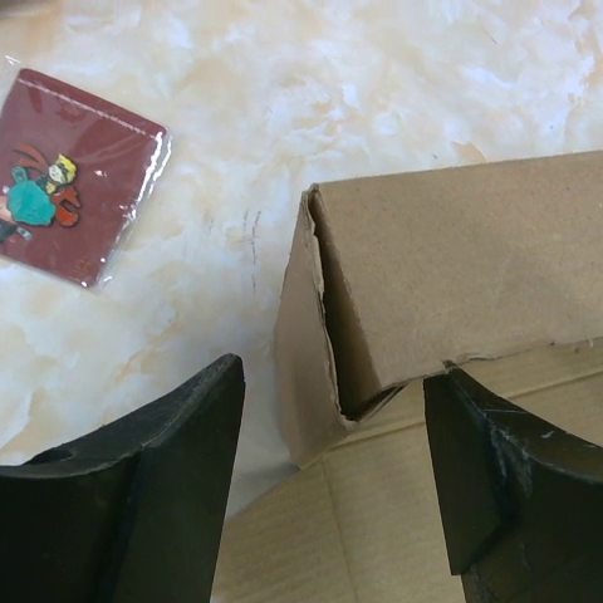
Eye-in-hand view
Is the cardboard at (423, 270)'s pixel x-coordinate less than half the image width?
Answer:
no
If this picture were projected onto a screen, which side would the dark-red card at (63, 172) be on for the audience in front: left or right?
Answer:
left
